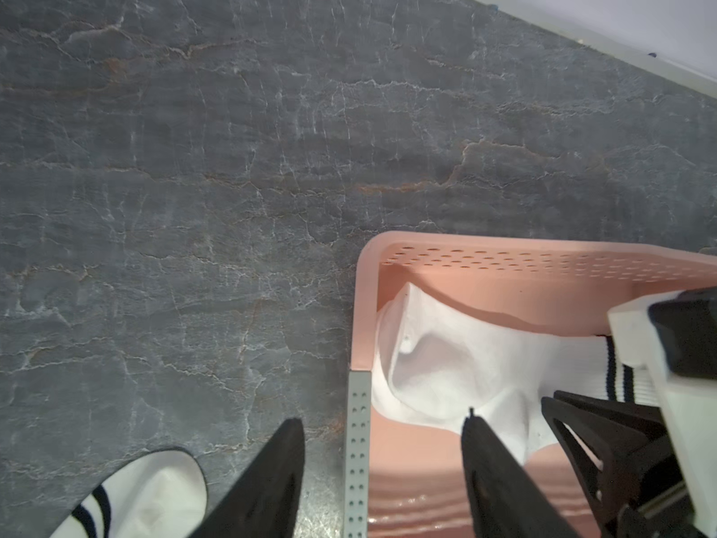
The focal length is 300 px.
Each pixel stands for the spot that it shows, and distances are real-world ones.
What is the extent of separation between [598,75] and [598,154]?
0.267 ft

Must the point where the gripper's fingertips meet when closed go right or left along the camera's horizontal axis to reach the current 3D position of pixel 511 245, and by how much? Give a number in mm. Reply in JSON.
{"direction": "right", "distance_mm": 80}

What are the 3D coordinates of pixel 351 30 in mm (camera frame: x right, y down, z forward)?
(-5, -189, 254)

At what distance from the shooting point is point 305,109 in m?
0.242

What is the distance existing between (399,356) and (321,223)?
0.355 ft

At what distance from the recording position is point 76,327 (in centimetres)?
20.7

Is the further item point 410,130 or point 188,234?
point 410,130

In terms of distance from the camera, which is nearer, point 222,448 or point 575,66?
point 222,448

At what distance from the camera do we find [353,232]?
0.779 ft

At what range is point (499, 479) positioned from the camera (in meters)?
0.062

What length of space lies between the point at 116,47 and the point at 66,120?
6.0cm

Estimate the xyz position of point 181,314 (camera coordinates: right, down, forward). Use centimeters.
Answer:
(-12.0, 2.9, 21.5)

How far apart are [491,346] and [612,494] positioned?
0.331 feet

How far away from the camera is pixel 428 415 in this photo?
0.207 meters

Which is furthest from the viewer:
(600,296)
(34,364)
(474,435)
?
(600,296)

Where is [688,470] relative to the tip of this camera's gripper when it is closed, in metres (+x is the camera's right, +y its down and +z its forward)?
(0.130, 0.029, 0.021)

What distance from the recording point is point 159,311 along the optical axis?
21.4 centimetres

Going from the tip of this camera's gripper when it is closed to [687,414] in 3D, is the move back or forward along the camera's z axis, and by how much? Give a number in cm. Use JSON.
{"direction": "forward", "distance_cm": 2.4}

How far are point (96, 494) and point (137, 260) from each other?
0.137 metres

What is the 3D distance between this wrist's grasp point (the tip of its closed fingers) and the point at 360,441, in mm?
56

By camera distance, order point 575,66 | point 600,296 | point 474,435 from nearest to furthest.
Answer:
point 474,435 < point 600,296 < point 575,66

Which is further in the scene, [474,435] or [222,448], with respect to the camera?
[222,448]

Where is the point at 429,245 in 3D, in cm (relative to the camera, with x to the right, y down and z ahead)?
(3.9, -1.2, 16.2)

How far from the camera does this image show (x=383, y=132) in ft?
0.818

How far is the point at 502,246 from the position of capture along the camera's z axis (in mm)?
164

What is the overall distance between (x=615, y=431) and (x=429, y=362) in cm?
10.4

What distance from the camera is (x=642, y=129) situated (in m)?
0.292
